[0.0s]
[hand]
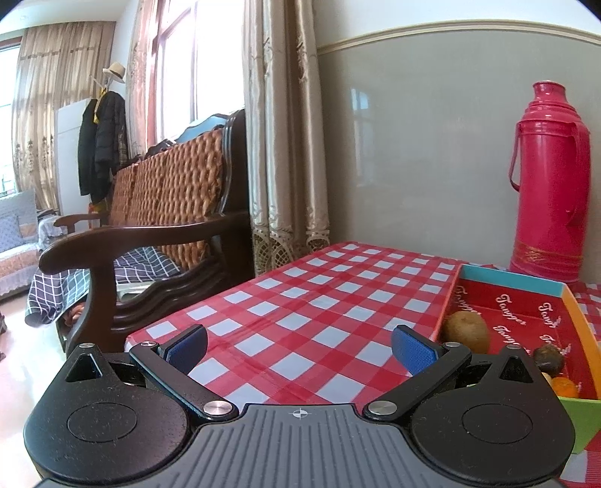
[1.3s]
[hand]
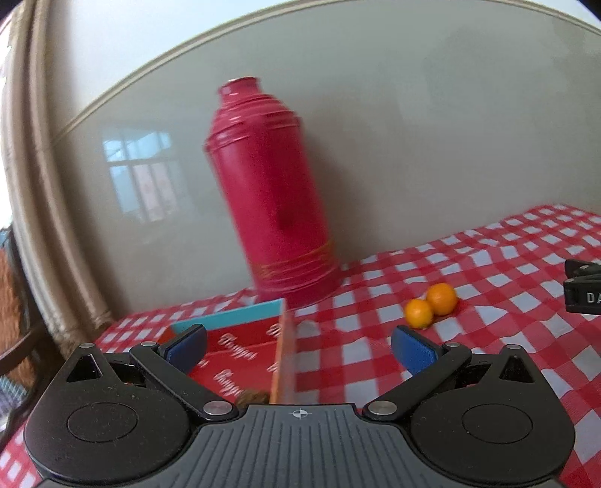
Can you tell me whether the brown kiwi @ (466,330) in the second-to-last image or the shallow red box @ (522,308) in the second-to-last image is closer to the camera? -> the brown kiwi
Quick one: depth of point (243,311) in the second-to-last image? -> about 366 mm
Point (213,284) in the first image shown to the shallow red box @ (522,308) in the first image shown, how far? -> about 732 mm
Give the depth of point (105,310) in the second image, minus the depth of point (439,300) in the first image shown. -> 233 mm
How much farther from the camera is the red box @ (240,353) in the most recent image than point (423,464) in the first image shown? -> 304 mm
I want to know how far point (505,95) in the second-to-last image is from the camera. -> about 387 mm
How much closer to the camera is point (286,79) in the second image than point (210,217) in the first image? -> 286 mm
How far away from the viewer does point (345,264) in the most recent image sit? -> about 528 mm
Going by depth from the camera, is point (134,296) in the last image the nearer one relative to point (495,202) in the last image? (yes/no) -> no
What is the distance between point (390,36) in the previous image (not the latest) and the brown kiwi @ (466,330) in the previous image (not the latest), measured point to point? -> about 684 mm
